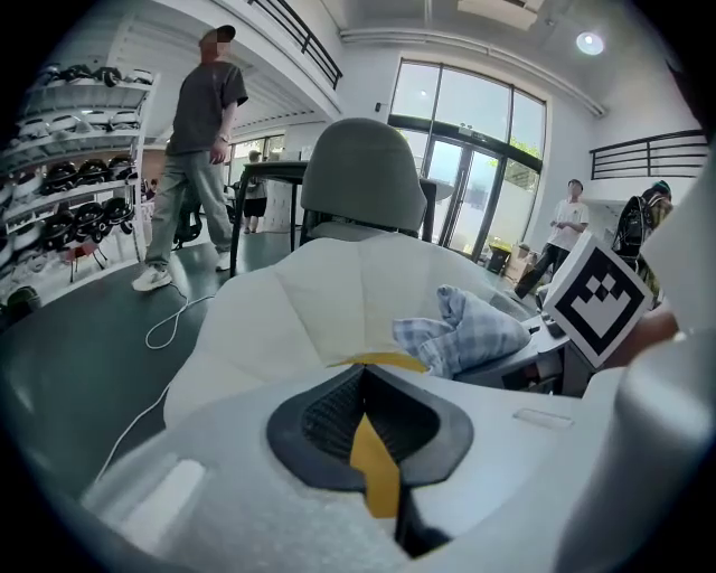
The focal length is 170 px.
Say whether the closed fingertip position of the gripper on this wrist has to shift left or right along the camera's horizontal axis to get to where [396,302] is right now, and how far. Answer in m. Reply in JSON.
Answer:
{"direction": "right", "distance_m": 0.094}

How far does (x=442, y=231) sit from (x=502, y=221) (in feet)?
4.543

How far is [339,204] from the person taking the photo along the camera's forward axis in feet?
1.599

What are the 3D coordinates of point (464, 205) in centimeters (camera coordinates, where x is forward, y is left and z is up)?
(301.6, -218.4, 160.9)

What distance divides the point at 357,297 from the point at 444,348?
1.024 ft

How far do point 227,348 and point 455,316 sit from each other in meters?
0.354

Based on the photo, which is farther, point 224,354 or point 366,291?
point 366,291

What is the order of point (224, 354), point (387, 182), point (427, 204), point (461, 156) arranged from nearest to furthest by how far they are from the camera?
point (224, 354), point (387, 182), point (427, 204), point (461, 156)

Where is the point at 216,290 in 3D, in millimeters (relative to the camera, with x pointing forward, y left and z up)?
(846, 876, -50)

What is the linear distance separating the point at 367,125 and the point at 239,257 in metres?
1.530

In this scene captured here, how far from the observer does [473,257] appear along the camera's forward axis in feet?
10.853

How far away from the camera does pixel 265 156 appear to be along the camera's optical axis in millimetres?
3719

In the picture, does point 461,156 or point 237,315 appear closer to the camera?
point 237,315

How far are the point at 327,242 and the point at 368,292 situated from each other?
0.616 feet

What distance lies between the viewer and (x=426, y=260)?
1.656 feet

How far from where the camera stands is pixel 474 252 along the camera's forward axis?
326.1 cm

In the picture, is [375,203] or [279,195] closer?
[375,203]

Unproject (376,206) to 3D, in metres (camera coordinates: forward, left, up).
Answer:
(0.479, -0.049, 0.227)

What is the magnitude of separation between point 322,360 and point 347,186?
47.4cm

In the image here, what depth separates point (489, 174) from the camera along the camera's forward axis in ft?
8.595

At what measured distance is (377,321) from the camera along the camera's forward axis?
0.455 metres

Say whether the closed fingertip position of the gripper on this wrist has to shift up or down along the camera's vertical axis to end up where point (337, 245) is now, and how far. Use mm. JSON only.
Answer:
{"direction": "up", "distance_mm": 161}

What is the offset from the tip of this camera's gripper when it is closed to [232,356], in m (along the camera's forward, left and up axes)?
(0.122, 0.225, -0.073)

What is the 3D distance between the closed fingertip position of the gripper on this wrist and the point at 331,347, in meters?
0.311

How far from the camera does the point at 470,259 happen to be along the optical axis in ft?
10.958

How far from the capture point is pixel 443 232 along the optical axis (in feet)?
10.981

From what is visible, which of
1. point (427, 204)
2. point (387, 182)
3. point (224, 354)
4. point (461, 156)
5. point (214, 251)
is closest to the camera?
point (224, 354)
